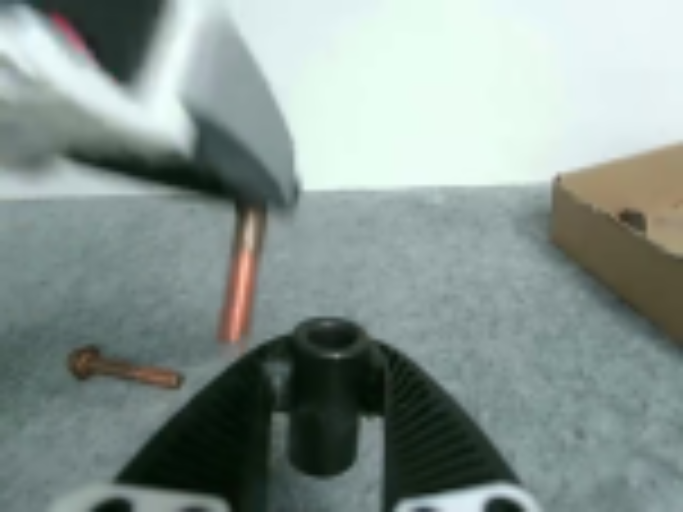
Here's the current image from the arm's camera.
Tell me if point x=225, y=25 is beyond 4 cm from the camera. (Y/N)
Y.
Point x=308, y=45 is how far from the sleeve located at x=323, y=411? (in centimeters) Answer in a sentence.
Point x=308, y=45 lies at a distance from the sleeve located at x=323, y=411 of about 36 cm.
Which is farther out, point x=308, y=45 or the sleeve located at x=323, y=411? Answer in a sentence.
Of point x=308, y=45 and the sleeve located at x=323, y=411, the one sitting further away is point x=308, y=45.
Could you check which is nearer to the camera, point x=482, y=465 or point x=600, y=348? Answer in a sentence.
Point x=482, y=465 and point x=600, y=348 differ in depth, and the closer of them is point x=482, y=465.
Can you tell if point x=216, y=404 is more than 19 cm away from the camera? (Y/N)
N.
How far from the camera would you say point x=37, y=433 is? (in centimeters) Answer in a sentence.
Looking through the camera, point x=37, y=433 is about 26 cm away.
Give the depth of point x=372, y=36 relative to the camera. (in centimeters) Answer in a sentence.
From where the picture was taken, point x=372, y=36 is about 39 cm away.
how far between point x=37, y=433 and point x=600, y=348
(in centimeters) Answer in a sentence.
The vector from point x=37, y=433 to point x=600, y=348 has a length of 30 cm.
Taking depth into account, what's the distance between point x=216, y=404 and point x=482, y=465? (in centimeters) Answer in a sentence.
As the crow flies, point x=216, y=404 to point x=482, y=465 is 5 cm.
